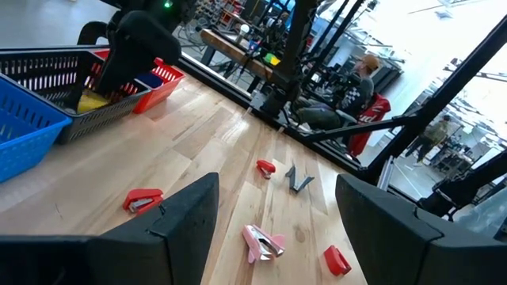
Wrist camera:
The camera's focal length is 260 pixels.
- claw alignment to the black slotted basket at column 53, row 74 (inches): 11 left, 1 up
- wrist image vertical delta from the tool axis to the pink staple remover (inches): 7 down
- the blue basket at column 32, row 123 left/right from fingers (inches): 9 left
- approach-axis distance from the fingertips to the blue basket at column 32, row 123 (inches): 6
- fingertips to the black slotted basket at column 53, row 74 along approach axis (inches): 10
